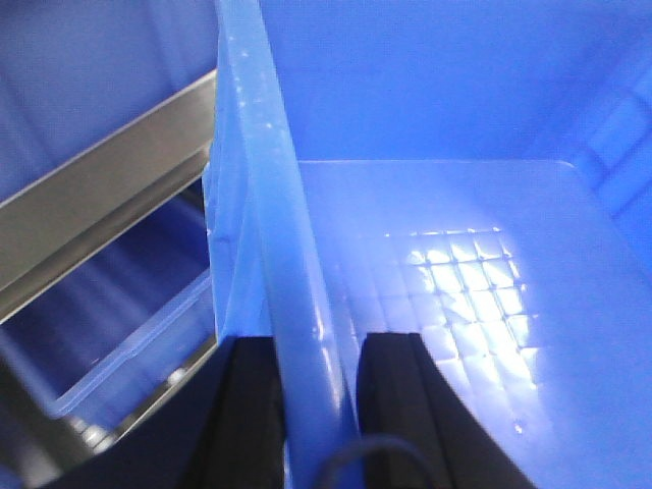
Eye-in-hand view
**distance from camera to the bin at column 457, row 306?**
0.325 meters

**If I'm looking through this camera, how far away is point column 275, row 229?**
0.109 meters

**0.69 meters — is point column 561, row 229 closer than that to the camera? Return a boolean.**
true

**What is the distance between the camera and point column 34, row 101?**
0.348 meters

